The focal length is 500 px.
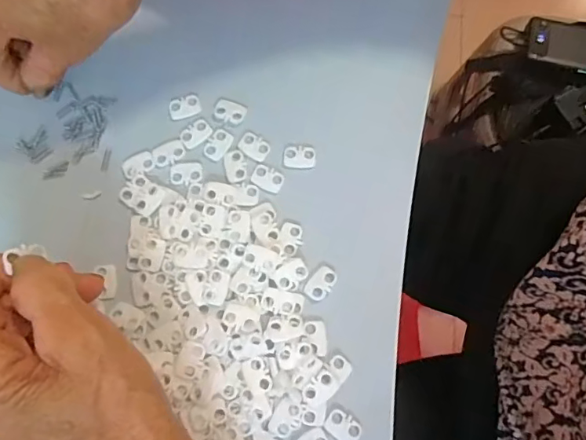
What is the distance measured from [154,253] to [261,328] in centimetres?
7.0

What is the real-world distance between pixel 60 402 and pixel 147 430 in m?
0.034

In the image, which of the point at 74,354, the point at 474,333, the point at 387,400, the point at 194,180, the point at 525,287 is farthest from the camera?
the point at 474,333

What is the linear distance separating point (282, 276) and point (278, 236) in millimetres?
23

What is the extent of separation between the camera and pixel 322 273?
26.9 cm

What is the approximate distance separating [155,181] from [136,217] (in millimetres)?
22

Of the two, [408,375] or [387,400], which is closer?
[387,400]

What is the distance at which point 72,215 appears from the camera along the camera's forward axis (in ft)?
0.927

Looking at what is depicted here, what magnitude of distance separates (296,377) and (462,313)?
309 millimetres

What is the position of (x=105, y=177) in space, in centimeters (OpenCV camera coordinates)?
(-10.7, -2.4, 28.8)

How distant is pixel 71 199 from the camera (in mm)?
285

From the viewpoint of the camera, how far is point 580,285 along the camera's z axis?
1.022ft

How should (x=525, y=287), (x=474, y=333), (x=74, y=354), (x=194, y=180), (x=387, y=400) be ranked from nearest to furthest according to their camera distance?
(x=74, y=354)
(x=387, y=400)
(x=194, y=180)
(x=525, y=287)
(x=474, y=333)

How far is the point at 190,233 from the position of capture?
0.272 meters

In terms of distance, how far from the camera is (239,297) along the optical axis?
264mm

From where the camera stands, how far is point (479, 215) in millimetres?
507

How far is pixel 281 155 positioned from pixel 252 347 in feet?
0.350

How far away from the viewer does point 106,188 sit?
28.6 centimetres

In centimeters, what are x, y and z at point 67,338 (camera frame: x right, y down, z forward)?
(-8.7, 4.5, 19.4)

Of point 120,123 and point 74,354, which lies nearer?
point 74,354

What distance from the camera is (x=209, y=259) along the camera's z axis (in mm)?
269

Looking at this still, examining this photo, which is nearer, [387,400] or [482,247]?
[387,400]

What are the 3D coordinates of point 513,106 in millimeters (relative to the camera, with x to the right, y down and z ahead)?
(317, -163, 719)
